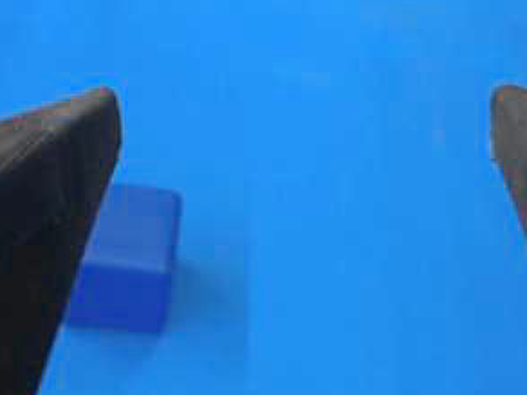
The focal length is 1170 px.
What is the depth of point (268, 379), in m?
0.429
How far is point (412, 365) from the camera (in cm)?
44.5
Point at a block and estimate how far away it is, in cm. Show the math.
Position in the image: (123, 285)
Edges: (115, 329), (135, 186)
Size in the image = sqrt((135 - 115)**2 + (329 - 186)**2) = 144 px
Physical size ~ 5.4 cm
Distance = focal length * physical size / size in the image = 1170 * 5.4 / 144 = 43.9 cm
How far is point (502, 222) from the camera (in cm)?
50.5
